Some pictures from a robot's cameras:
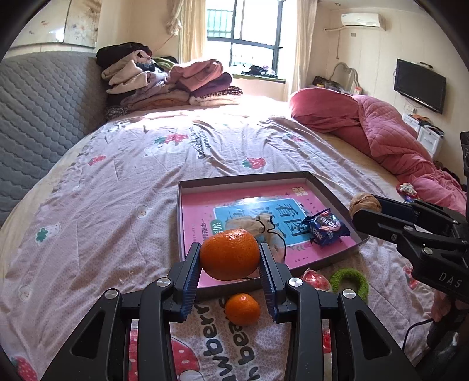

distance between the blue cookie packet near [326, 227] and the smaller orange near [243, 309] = 189 mm
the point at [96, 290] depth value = 179 mm
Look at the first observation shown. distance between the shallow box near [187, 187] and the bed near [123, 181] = 170 mm
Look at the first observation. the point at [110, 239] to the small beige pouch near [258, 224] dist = 238 mm
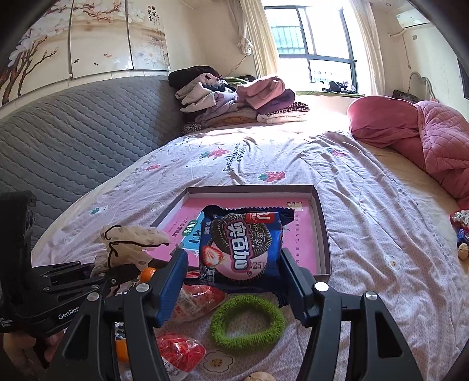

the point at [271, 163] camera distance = 541 mm
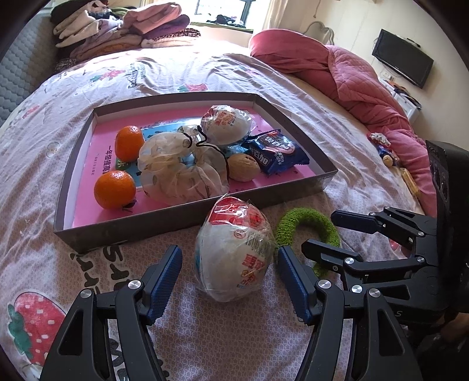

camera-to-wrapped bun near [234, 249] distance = 97 mm
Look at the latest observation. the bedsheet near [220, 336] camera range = 103 mm
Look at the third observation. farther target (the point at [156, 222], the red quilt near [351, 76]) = the red quilt near [351, 76]
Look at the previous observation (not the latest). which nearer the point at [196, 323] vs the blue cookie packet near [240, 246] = the blue cookie packet near [240, 246]
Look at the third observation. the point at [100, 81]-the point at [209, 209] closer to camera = the point at [209, 209]
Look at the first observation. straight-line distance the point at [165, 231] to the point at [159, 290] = 225 mm
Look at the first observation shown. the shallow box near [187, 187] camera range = 357 mm
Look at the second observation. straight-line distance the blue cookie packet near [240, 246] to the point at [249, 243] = 5 mm
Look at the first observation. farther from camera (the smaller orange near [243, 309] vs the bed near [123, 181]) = the bed
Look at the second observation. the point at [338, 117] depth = 1132 mm
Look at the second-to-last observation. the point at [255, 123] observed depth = 1179 mm
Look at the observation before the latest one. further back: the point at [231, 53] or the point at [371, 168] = the point at [231, 53]
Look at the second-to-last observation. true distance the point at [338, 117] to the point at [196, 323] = 1555 mm
